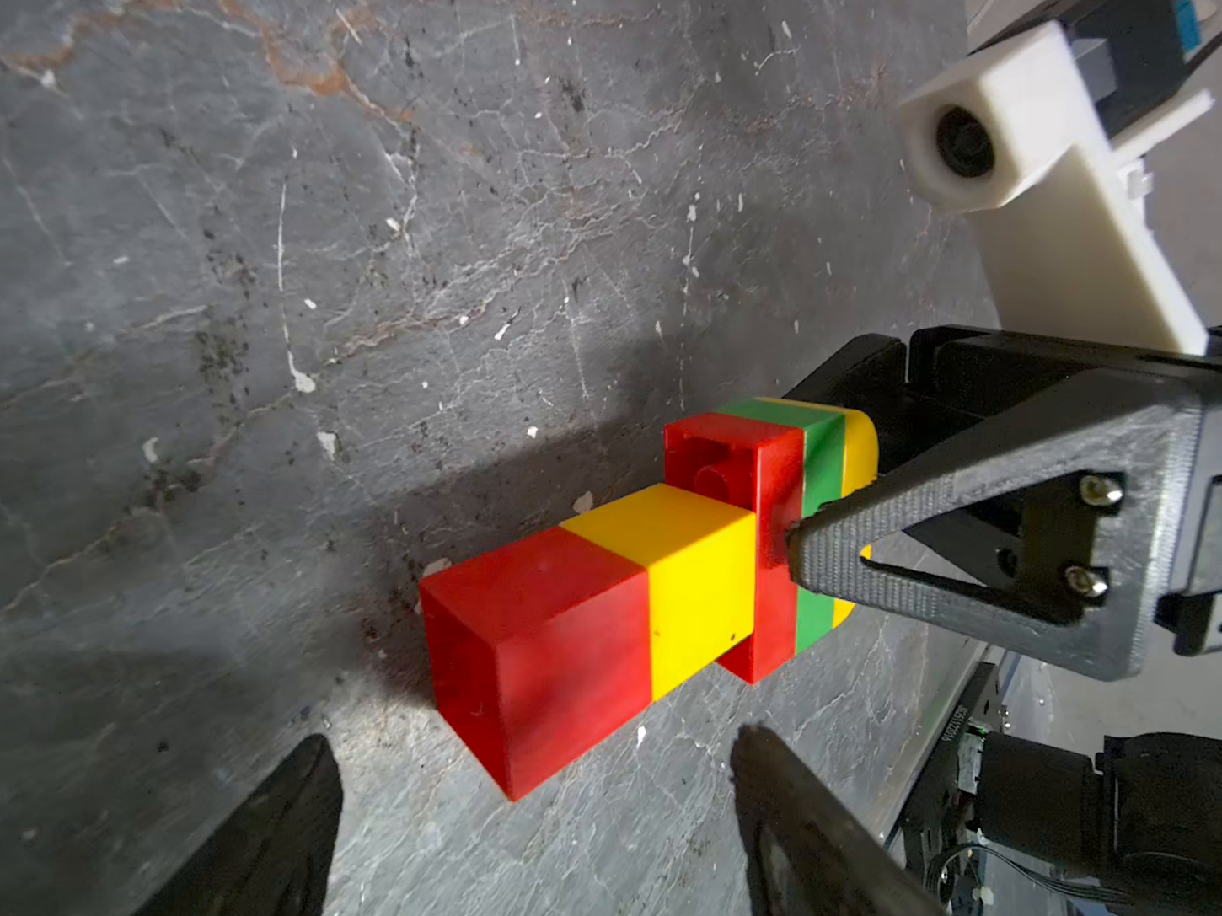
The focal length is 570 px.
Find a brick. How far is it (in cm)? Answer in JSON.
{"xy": [538, 611], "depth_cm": 10.9}
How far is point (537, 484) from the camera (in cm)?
15.1
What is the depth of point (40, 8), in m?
0.09
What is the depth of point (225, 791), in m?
0.10
